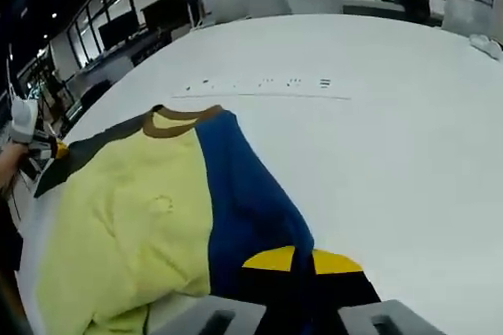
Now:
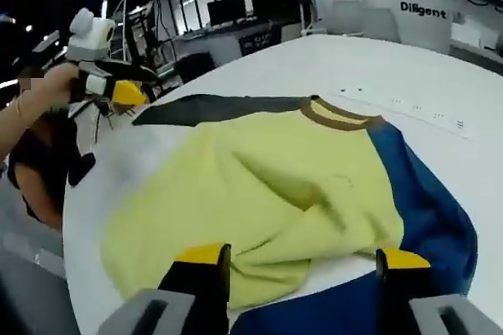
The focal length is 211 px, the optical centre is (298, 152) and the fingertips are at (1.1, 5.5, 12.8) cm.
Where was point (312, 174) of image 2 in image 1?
[137, 204]
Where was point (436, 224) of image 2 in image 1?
[256, 229]
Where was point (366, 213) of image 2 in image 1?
[180, 237]
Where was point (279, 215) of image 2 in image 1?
[118, 259]
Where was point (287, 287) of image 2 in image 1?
out of view
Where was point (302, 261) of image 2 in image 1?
[140, 309]
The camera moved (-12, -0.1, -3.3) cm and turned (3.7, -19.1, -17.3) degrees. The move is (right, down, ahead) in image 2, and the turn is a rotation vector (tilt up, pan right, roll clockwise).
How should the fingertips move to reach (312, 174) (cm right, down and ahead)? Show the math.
Same point in image 1: (137, 204)
Lens distortion: too large to triangulate
Estimated depth ≈ 22.1 cm
Right of the camera = (x - centre x) × depth / focal length = (312 - 298) × 22.1 / 211 = 1.5 cm
Down from the camera = (y - centre y) × depth / focal length = (174 - 152) × 22.1 / 211 = 2.3 cm
Offset = (right, down, depth) - fingertips = (1.5, 2.3, 22.1) - (1.1, 5.5, 12.8) = (0.4, -3.2, 9.3) cm
Would closing now pinch that exact spot? no
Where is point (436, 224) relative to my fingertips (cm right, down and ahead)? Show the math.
Same point in image 1: (256, 229)
Lens distortion: too large to triangulate
Estimated depth ≈ 15.0 cm
Right of the camera ≈ 12.3 cm
Down from the camera ≈ 6.4 cm
Offset = (right, down, depth) - fingertips = (12.3, 6.4, 15.0) - (1.1, 5.5, 12.8) = (11.2, 0.9, 2.2) cm
Would closing now pinch that exact spot? no
